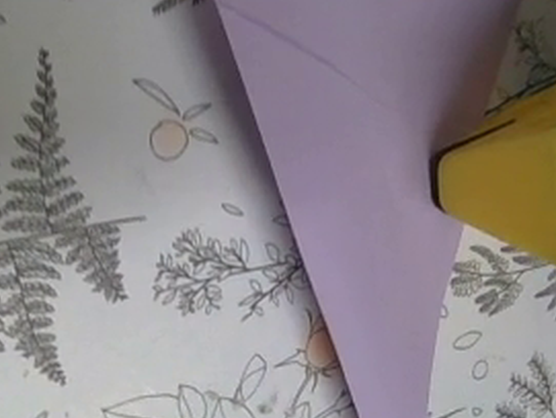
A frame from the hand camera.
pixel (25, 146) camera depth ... 14.0 centimetres
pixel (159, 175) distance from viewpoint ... 15.7 centimetres
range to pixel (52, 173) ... 14.3 centimetres
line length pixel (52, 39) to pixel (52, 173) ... 2.4 centimetres
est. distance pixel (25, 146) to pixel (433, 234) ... 11.0 centimetres
